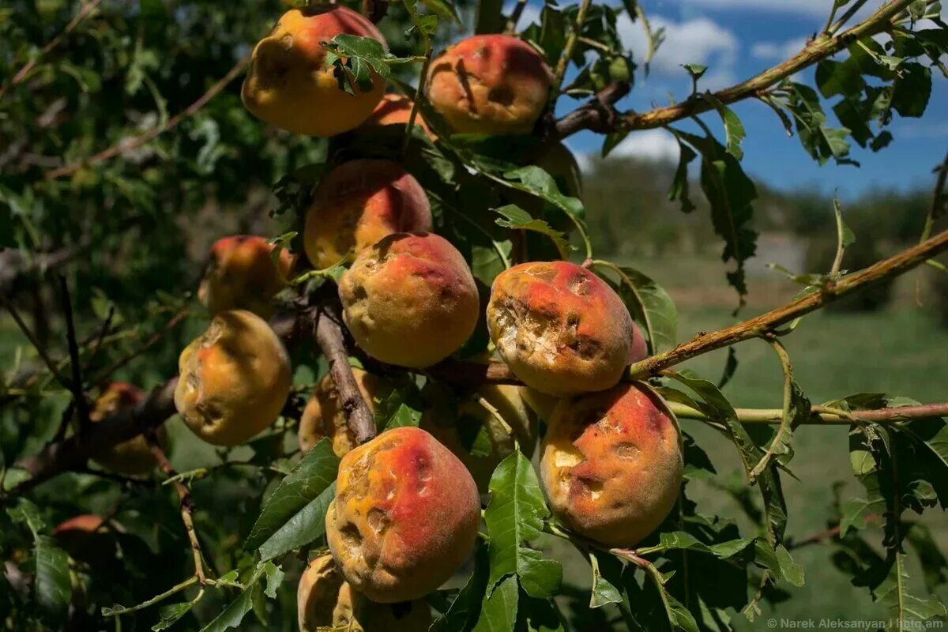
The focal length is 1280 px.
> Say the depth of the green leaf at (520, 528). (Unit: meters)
0.523m
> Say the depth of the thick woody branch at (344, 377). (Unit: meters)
0.560m
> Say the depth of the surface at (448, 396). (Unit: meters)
0.580m
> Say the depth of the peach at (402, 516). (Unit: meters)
0.503m
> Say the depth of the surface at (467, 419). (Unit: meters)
0.581m
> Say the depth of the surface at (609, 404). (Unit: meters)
0.538m
